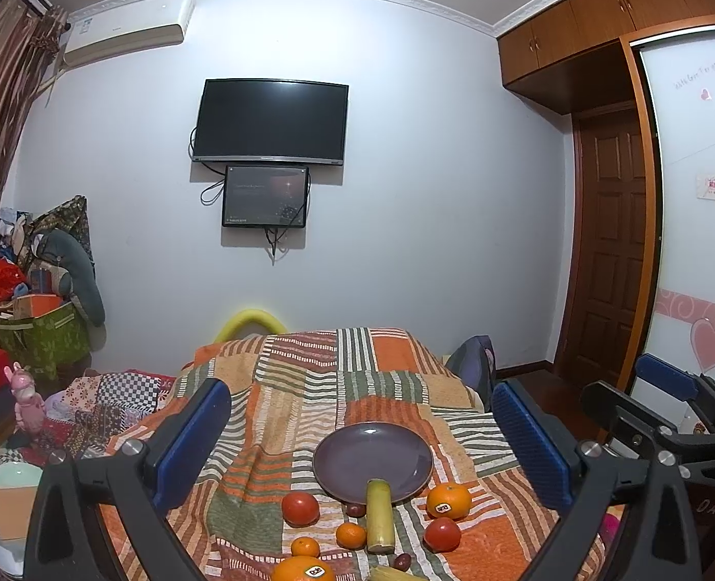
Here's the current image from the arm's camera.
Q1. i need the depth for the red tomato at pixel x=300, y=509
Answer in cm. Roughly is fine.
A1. 33 cm

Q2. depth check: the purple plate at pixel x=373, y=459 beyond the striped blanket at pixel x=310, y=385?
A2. no

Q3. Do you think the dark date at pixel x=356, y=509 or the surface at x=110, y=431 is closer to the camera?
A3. the dark date at pixel x=356, y=509

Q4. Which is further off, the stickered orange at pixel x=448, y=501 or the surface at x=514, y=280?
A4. the surface at x=514, y=280

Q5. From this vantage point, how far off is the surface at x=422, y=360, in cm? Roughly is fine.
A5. 86 cm

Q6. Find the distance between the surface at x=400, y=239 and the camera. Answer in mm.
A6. 1622 mm

